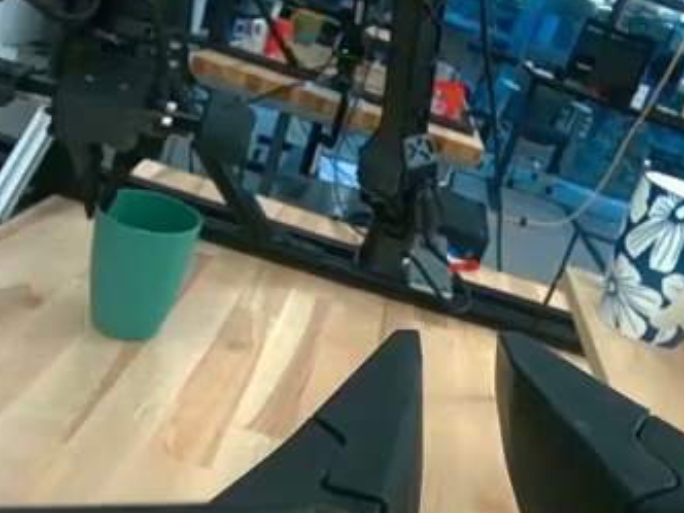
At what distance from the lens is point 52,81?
0.468 m

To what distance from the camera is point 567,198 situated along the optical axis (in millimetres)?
4524

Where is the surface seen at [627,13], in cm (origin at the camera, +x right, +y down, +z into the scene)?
(202.5, -172.5, 452.1)

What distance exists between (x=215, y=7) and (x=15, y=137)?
1.326 meters

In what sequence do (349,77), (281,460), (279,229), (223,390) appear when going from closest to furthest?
(281,460) < (223,390) < (279,229) < (349,77)

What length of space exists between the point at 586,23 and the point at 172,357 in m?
4.814

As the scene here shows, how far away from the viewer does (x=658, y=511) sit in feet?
0.183

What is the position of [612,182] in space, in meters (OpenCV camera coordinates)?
(1.896, -0.518, 4.501)

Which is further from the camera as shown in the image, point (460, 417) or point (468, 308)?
point (468, 308)

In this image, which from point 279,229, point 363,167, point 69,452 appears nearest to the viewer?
point 69,452

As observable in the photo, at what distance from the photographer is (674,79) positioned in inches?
176.56

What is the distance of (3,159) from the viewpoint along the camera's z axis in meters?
0.743

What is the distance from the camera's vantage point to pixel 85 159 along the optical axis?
1.601 feet

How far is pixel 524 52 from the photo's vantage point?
185.91 inches

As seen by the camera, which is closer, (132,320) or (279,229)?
(132,320)

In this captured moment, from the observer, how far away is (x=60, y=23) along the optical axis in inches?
17.09

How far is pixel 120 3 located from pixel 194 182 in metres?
0.440

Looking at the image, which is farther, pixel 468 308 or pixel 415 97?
pixel 468 308

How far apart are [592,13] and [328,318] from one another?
183.62 inches

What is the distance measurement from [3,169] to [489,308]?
518 millimetres

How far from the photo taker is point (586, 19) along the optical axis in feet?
15.101

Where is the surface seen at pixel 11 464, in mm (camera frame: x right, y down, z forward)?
(-189, 120, 407)

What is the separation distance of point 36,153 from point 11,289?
18.0 centimetres
